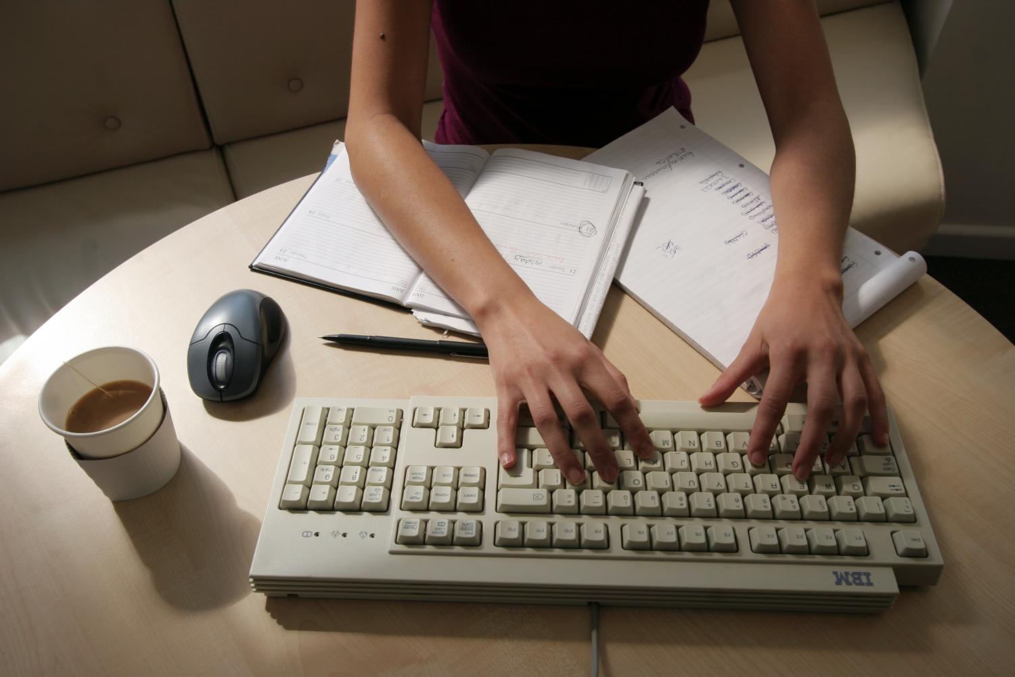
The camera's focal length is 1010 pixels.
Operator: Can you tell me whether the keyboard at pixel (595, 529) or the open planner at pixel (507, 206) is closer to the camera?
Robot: keyboard
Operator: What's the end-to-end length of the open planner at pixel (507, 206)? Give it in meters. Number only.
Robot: 0.309
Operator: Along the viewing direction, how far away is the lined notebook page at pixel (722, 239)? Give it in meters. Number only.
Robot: 0.832
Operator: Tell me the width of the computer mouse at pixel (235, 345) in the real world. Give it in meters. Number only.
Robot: 0.061
